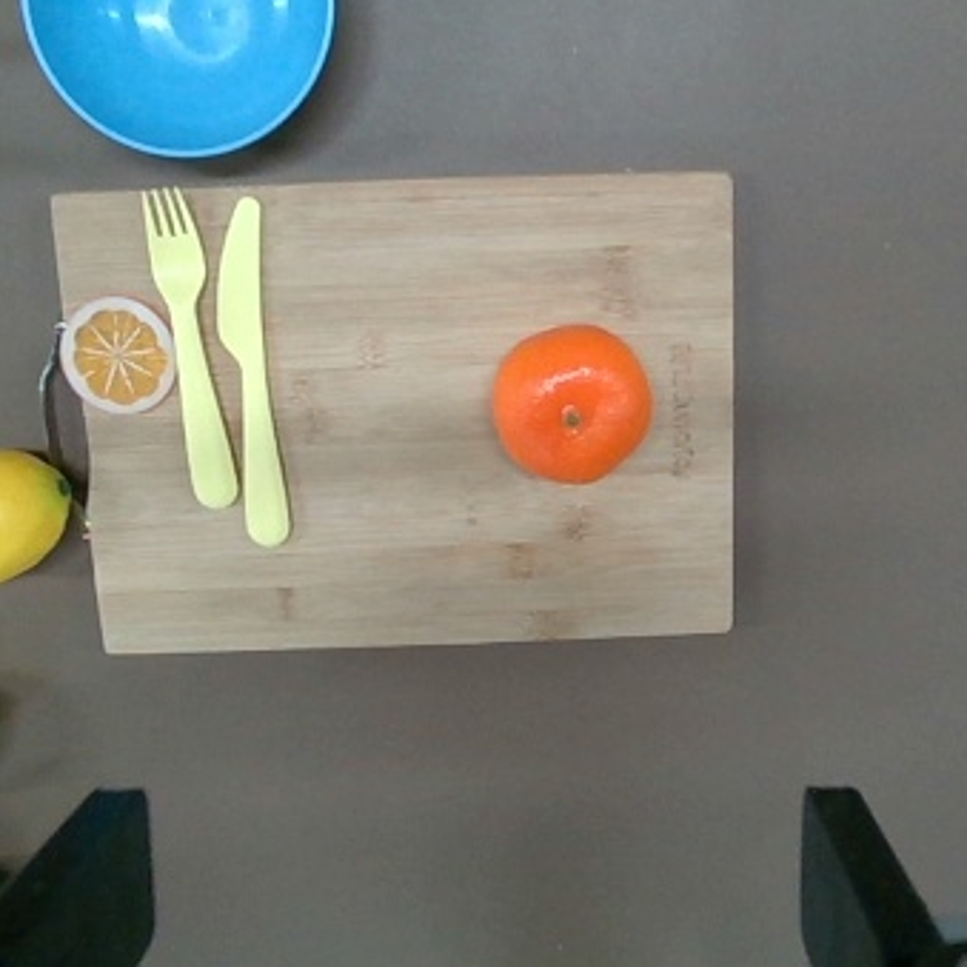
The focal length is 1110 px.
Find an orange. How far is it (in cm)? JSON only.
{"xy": [574, 395], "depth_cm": 49.6}
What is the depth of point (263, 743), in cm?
59.6
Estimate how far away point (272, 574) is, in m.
0.567
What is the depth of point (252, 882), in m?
0.611
